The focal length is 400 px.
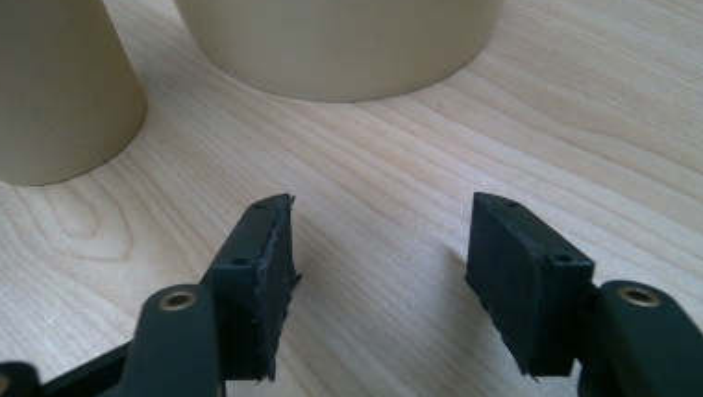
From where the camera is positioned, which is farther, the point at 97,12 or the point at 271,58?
the point at 271,58

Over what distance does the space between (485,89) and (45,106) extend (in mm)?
137

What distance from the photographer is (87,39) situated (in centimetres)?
10.4

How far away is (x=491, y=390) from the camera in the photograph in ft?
0.312

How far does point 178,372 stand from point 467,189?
97 mm

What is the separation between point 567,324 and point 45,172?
0.141m

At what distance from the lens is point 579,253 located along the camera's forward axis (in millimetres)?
65

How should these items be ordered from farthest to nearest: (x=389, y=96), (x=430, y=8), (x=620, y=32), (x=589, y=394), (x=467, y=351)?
(x=620, y=32) → (x=389, y=96) → (x=430, y=8) → (x=467, y=351) → (x=589, y=394)

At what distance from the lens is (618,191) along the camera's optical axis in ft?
0.409

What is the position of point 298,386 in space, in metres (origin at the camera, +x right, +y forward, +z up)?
(-0.012, 0.095, -0.045)

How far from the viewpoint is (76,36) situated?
10.0 centimetres

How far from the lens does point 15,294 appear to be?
106mm

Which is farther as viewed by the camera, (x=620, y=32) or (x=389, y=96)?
(x=620, y=32)

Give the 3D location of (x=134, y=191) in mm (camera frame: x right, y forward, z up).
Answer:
(-67, 123, 2)

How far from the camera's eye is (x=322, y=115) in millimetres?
140

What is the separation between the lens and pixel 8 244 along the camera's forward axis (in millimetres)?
113

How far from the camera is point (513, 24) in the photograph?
6.57 inches

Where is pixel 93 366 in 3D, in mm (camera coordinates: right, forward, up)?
(-39, 59, -25)

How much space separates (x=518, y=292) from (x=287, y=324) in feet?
0.190

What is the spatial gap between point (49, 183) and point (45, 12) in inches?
2.21

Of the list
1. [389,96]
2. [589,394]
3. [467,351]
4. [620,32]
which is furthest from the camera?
[620,32]
